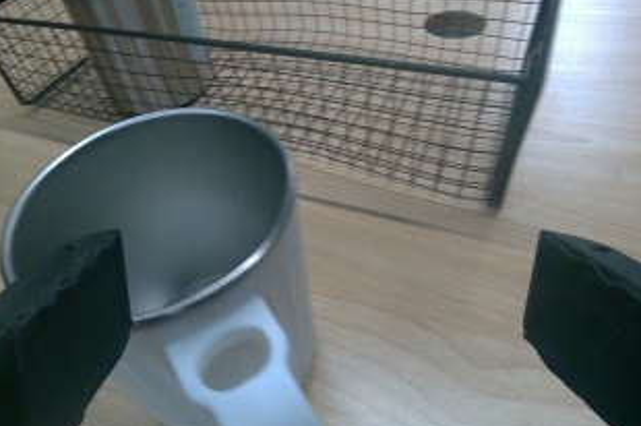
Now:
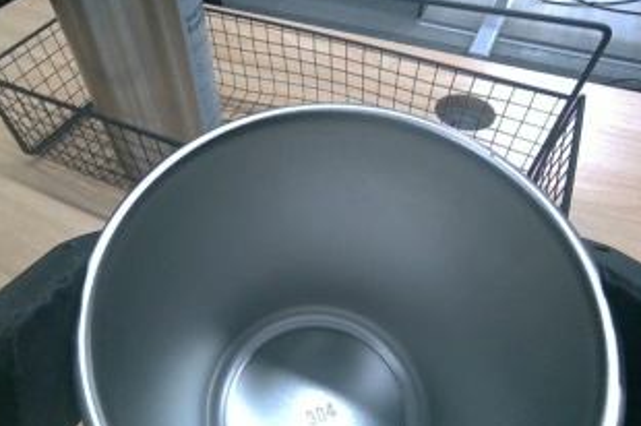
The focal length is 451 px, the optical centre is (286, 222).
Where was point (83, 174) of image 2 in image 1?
[77, 115]
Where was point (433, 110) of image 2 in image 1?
[421, 26]
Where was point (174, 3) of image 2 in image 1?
out of view
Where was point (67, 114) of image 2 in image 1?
[62, 72]
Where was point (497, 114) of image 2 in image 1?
[488, 22]
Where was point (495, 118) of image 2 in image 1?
[486, 26]
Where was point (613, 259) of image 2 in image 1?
on the gripper
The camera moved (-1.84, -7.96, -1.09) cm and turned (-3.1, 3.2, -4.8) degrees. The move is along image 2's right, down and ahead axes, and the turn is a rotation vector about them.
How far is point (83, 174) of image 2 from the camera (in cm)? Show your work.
In image 1: (77, 115)
Lens distortion: small
Without the rotation = (77, 115) rotated by (3.1, -3.2, 4.8) degrees = (53, 66)
Shift in y = 66 - 174 = -108 px
Pixels from centre = 66 - 222 = -156 px
Depth = (focal length × move down - pixels from centre × move ahead) / shift = (451 × (-7.96) - (-156) × (-1.09)) / (-108) = (-3589.96 - 170.04) / (-108) = -3760 / (-108) = 34.8 cm
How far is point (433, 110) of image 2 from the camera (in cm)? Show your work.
In image 1: (421, 26)
Lens distortion: small
Without the rotation = (421, 26) rotated by (3.1, -3.2, 4.8) degrees = (414, 11)
Shift in y = 11 - 110 = -99 px
Pixels from centre = 11 - 222 = -211 px
Depth = (focal length × move down - pixels from centre × move ahead) / shift = (451 × (-7.96) - (-211) × (-1.09)) / (-99) = (-3589.96 - 229.99) / (-99) = -3819.95 / (-99) = 38.6 cm
